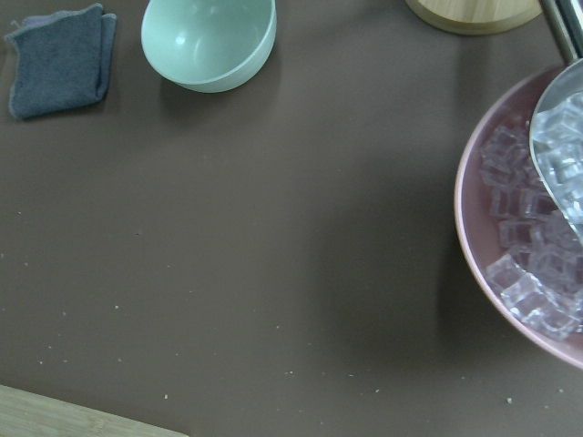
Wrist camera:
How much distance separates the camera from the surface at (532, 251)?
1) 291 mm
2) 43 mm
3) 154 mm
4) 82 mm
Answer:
1)
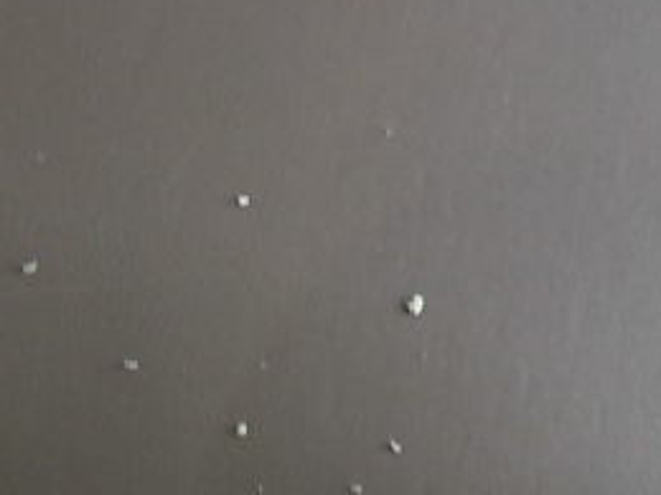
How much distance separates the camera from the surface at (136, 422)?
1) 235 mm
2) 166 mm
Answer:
1)
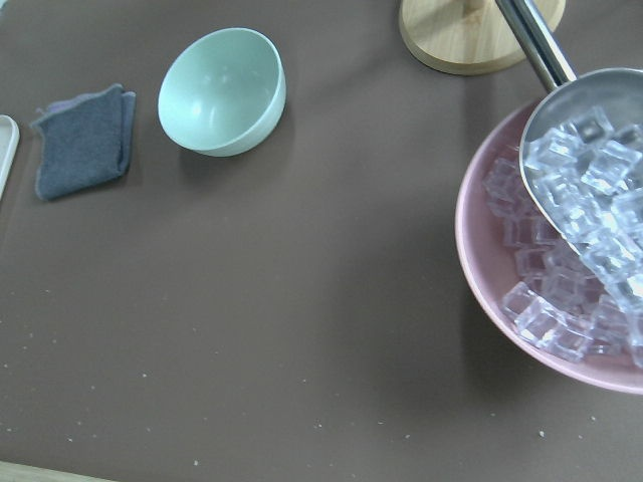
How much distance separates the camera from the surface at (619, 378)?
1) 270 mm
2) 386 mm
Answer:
1)
